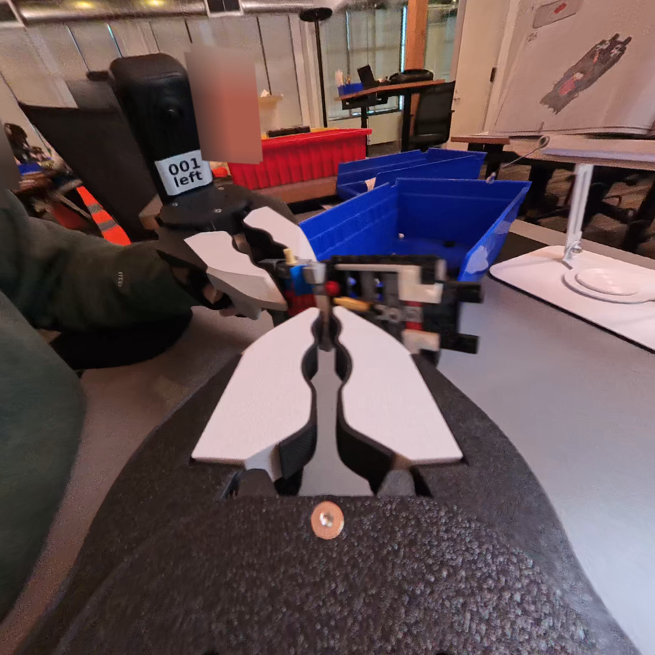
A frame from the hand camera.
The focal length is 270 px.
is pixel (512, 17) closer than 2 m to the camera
no

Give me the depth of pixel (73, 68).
about 4.646 m

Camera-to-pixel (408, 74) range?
about 2.694 m

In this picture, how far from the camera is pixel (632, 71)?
about 0.238 m

